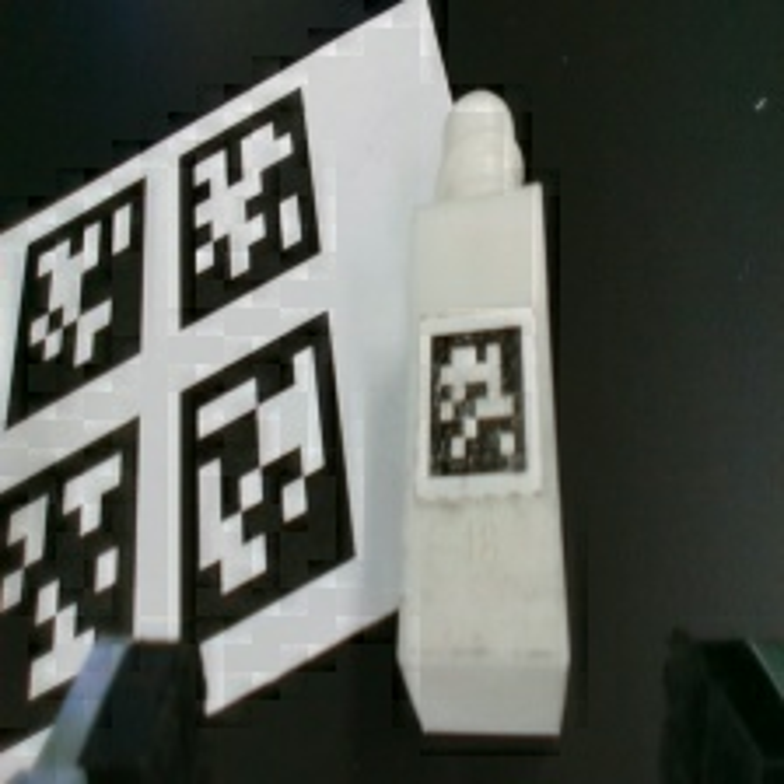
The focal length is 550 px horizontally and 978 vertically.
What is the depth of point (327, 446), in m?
0.152
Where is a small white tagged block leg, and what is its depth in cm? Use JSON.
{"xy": [484, 645], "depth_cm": 9.7}
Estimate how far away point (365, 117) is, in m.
0.191
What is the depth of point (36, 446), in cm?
17.4
